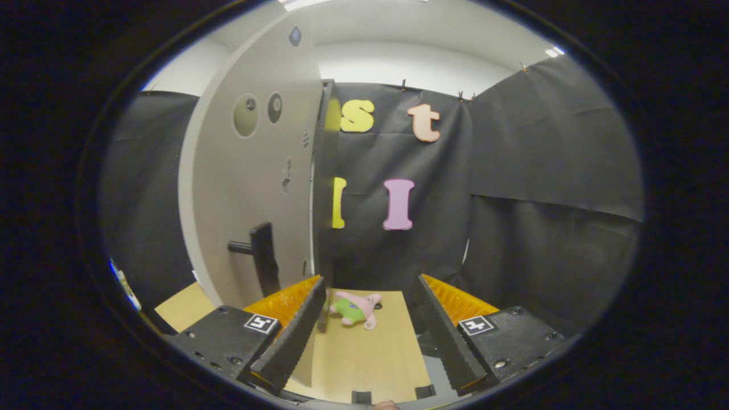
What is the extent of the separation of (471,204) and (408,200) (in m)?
0.384

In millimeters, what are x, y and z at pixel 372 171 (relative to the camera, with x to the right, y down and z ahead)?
(15, -243, 937)

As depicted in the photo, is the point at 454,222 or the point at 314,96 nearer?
the point at 314,96

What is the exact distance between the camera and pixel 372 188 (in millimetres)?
953

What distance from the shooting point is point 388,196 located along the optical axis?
0.964 meters

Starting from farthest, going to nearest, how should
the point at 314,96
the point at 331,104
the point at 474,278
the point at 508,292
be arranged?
the point at 474,278, the point at 508,292, the point at 331,104, the point at 314,96

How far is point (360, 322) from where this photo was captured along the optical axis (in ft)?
2.138

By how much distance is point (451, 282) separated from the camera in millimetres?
1045

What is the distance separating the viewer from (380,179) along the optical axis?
949 millimetres

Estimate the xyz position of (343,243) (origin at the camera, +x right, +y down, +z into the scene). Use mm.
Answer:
(-146, 194, 1002)

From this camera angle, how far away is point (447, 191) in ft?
3.150

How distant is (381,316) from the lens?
70.5cm

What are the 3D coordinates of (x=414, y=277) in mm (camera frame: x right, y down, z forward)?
(274, 456, 1053)

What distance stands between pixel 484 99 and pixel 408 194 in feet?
2.560

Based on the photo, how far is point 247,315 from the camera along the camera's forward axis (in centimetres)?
6.7

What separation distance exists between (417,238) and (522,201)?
60.5 cm

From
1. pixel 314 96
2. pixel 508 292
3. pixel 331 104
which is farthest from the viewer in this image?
pixel 508 292

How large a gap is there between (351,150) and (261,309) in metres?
0.935

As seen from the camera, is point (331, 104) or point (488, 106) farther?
point (488, 106)

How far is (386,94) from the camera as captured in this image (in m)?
0.875

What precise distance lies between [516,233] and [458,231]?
40.5 cm

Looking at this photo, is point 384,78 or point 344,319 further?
point 384,78

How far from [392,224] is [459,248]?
0.450m
